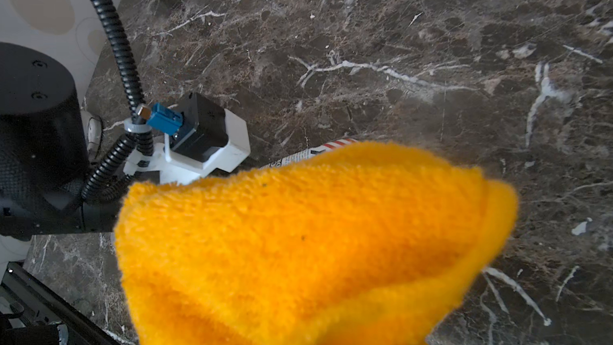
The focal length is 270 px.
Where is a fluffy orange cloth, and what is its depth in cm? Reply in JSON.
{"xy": [296, 273], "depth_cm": 6.6}
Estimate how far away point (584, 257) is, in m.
0.191
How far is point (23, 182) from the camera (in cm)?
16.3
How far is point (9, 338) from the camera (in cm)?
37.4
